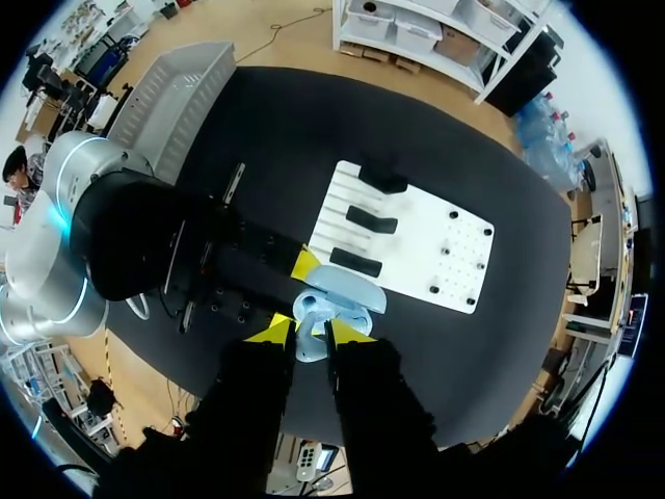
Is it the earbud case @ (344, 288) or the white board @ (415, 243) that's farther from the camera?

The white board

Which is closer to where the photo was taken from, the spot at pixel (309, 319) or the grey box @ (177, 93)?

The spot at pixel (309, 319)

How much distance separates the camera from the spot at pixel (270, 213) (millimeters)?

315 millimeters

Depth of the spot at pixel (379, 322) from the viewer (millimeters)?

301 millimeters

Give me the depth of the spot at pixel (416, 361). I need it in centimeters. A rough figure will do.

29 centimeters

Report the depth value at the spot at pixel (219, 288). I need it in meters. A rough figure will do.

0.13 meters

